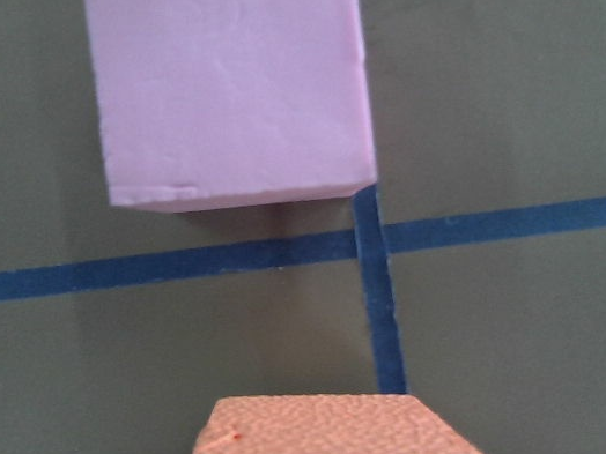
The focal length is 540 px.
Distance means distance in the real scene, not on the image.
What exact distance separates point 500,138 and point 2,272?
168mm

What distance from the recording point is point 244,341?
174 millimetres

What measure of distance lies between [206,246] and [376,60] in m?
0.08

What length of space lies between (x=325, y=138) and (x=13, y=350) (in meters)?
0.13

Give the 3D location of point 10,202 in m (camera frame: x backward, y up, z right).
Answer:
(-0.174, 0.008, -0.096)

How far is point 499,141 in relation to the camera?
0.581 ft

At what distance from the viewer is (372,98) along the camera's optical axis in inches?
6.95

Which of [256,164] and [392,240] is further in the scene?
[392,240]

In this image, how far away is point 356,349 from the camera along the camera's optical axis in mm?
175

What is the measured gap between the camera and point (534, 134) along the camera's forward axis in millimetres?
177

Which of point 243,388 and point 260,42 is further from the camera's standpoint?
point 243,388

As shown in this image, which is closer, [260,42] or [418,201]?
[260,42]

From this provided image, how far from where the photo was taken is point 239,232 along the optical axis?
175 mm

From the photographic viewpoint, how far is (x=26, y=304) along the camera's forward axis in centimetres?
17.3

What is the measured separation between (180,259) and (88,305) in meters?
0.03

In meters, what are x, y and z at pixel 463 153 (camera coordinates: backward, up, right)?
(-0.177, 0.024, 0.052)

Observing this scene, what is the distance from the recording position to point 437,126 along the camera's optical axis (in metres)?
0.18

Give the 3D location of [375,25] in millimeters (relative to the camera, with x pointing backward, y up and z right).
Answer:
(-177, 65, 23)

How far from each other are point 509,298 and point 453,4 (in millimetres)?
97

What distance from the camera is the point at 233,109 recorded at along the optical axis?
11.9cm

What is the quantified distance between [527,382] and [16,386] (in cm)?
16.7
